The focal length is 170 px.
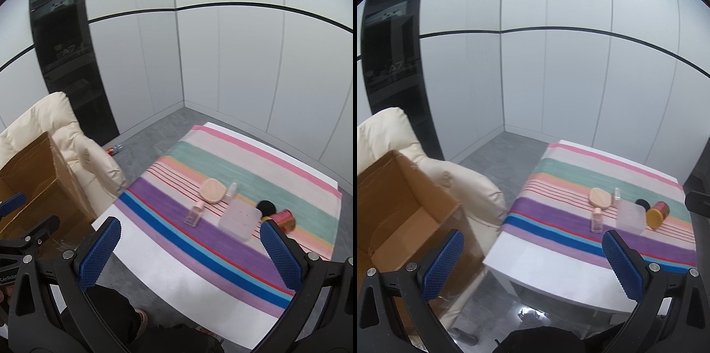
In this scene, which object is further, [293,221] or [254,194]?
[254,194]

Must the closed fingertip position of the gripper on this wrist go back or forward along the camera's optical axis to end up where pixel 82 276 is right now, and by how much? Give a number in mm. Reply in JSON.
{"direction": "back", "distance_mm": 71}

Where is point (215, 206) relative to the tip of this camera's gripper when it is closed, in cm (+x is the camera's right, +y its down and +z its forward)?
(8.3, 4.0, 26.1)

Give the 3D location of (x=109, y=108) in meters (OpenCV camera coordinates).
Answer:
(-0.510, -0.506, 1.121)

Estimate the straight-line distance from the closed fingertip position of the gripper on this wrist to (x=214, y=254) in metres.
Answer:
0.238

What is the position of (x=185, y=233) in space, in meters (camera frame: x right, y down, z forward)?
(0.018, 0.126, 0.358)

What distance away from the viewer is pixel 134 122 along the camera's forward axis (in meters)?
1.349

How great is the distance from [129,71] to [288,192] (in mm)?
1253

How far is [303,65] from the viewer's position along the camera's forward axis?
58.2 centimetres

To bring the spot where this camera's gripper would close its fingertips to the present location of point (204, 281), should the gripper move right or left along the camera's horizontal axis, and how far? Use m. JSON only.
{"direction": "right", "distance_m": 0.039}

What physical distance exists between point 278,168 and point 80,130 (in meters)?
0.746

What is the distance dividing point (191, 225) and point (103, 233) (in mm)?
291

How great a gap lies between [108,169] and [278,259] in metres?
0.450

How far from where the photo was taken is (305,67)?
0.584 meters

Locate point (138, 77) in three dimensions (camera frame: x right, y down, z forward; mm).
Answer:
(-311, -766, 1124)

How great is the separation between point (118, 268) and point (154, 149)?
869 millimetres

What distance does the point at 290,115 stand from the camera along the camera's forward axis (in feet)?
2.844

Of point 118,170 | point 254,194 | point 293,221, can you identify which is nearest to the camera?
point 293,221

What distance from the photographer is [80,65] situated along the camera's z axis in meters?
0.763

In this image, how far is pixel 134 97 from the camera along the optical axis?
120.9cm

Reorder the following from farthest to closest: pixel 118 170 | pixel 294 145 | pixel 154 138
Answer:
pixel 154 138 → pixel 294 145 → pixel 118 170

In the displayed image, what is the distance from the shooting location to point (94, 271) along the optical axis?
7.1 centimetres

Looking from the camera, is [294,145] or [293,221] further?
[294,145]

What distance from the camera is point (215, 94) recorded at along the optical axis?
1.262 metres

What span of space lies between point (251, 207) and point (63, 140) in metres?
0.723

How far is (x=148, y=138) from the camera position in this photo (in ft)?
4.462

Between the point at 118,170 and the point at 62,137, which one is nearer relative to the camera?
the point at 118,170
